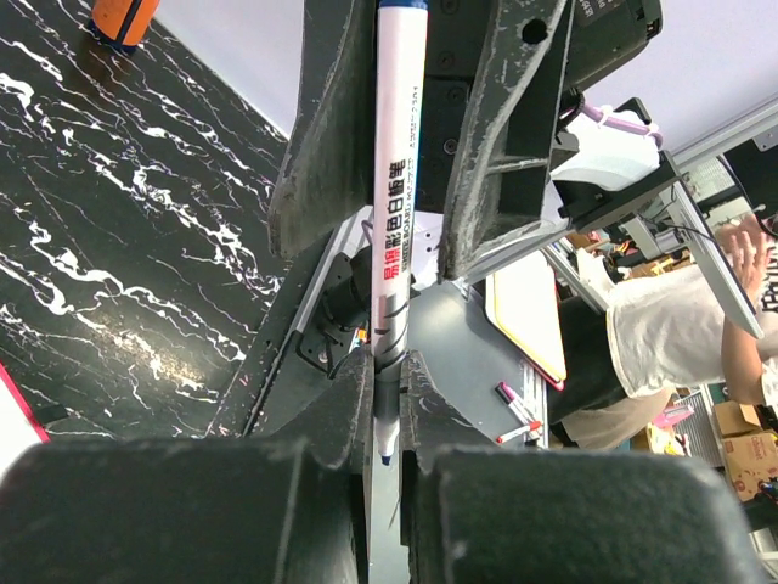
(1) How far does the hand have to reach forward to get level with the marker at pixel <395, 219>?
Solution: 6 mm
(2) Is the gripper's aim off the marker at pixel <395, 219> by no more than 30 mm?
Solution: nope
